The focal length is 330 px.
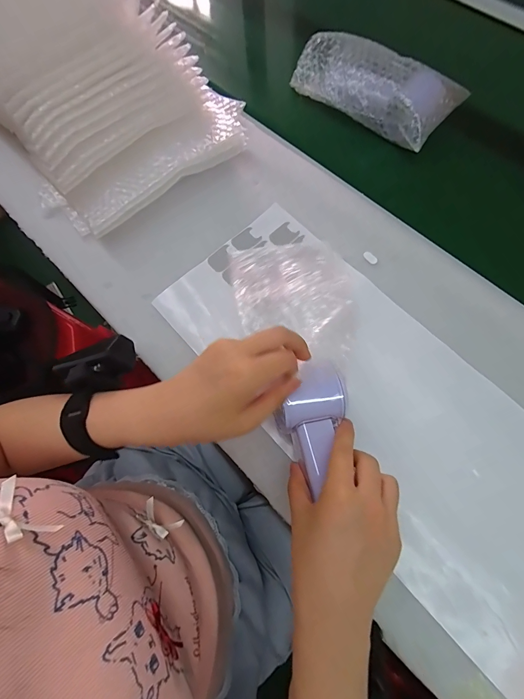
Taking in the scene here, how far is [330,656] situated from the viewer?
211 mm

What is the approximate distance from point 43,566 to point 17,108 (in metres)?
0.430

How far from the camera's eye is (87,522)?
8.58 inches

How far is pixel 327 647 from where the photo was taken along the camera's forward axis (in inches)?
8.33

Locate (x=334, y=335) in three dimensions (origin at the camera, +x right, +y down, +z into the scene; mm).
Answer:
(65, -13, 298)

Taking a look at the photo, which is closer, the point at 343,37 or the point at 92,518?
the point at 92,518

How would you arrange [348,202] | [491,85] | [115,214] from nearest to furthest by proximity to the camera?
1. [115,214]
2. [348,202]
3. [491,85]

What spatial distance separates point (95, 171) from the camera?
379mm

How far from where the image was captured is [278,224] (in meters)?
0.402

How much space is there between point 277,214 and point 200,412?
0.281 meters

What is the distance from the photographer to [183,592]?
0.924ft

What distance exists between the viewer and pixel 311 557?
0.714 feet

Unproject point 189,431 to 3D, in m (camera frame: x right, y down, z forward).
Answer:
(-0.051, 0.057, 0.231)

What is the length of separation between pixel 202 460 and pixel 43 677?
357 mm

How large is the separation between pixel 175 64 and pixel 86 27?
0.096m

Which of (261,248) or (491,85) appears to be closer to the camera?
(261,248)

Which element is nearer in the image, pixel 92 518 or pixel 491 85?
pixel 92 518

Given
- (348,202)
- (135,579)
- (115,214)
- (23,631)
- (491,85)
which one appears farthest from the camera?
(491,85)

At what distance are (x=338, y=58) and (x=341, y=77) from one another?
0.026 metres

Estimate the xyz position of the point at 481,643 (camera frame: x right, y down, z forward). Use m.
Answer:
(0.168, 0.225, 0.254)

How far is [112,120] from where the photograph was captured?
37.4 centimetres

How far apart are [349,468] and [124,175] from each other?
1.278 ft

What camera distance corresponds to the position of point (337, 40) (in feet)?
1.412
